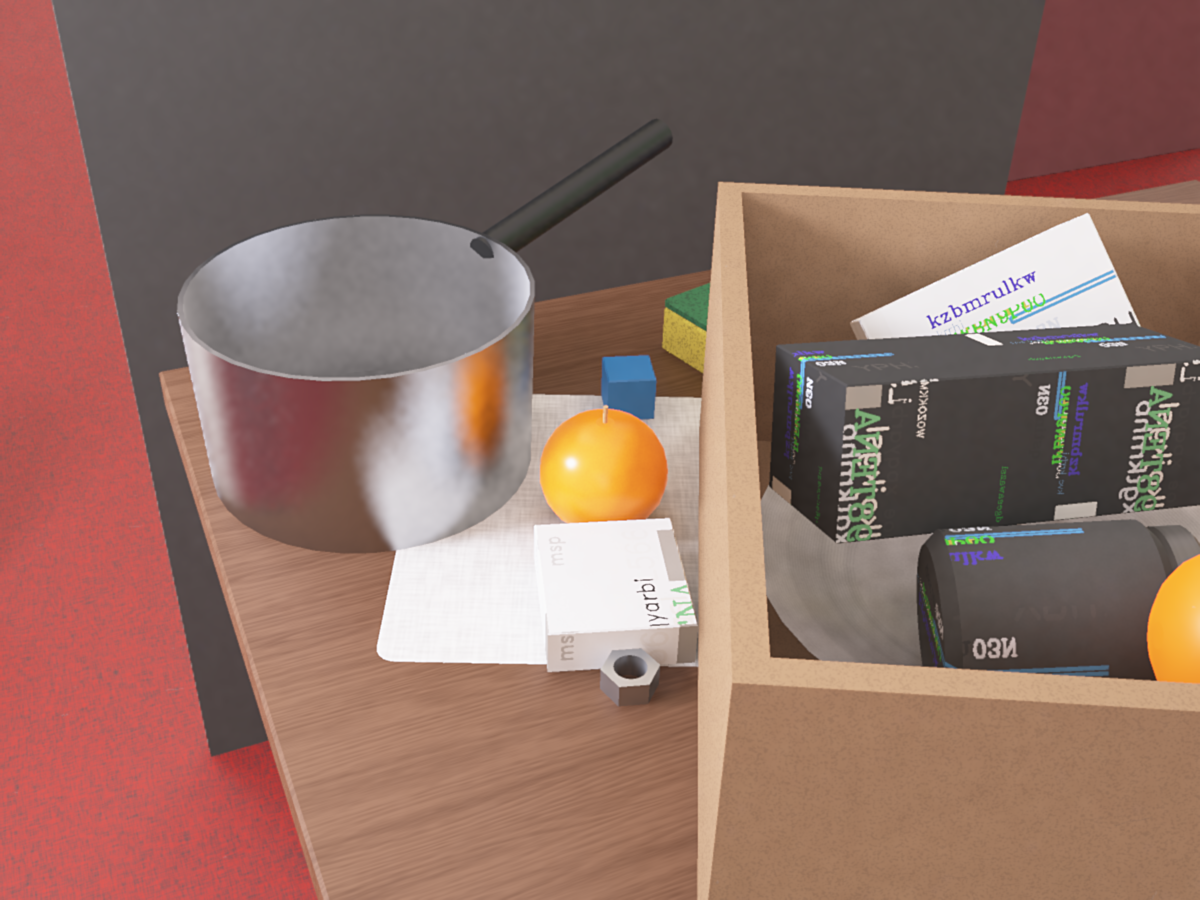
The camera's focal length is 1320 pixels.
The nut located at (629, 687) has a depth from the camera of 25.1 inches.
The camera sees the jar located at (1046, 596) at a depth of 20.6 inches.
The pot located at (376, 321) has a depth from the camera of 34.2 inches.
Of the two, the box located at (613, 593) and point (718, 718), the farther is the box located at (613, 593).
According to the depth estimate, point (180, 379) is 34.8 inches from the camera.
